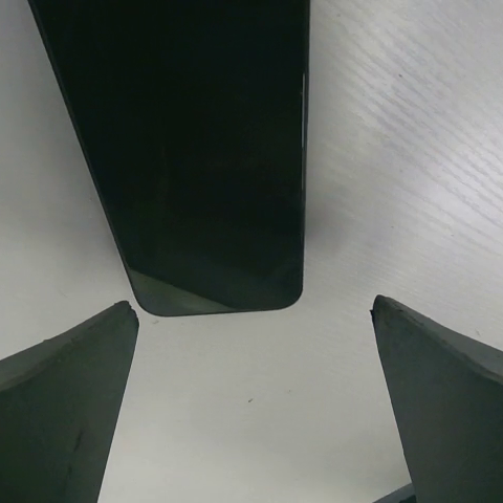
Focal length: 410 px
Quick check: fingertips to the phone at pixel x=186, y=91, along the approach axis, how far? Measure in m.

0.032

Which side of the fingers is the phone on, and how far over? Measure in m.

left 0.020

